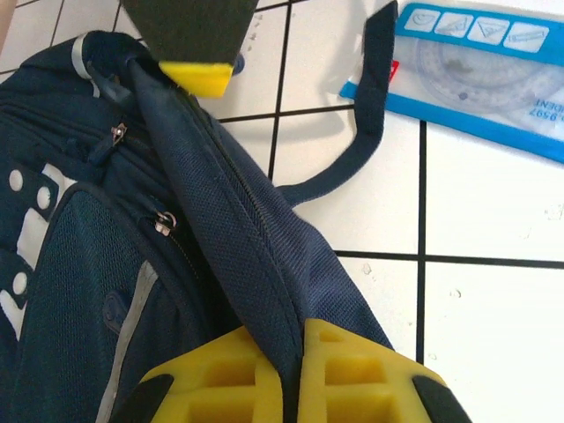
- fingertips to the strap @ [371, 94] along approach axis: 17.0 cm.
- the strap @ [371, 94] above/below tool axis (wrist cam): Up 4.1 cm.
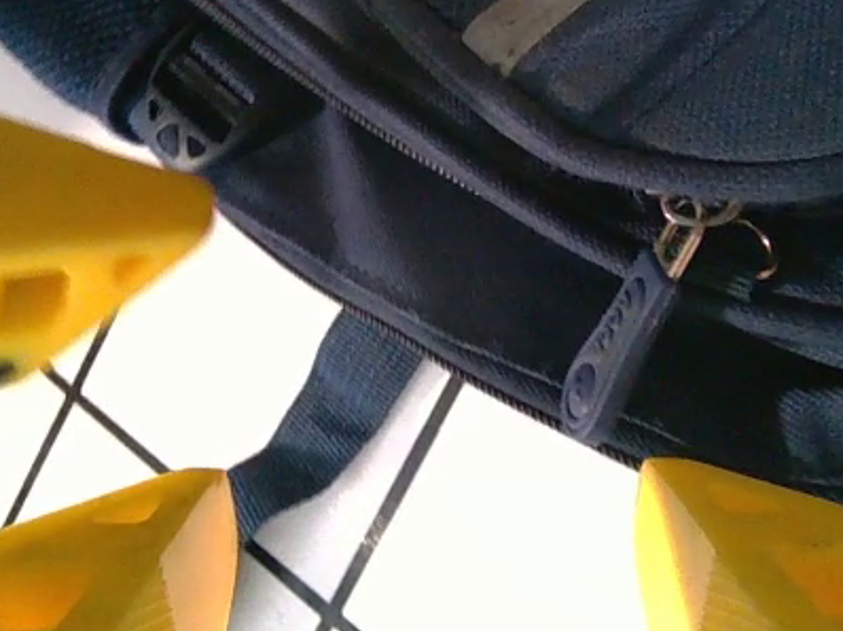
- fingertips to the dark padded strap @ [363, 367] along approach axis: 9.7 cm.
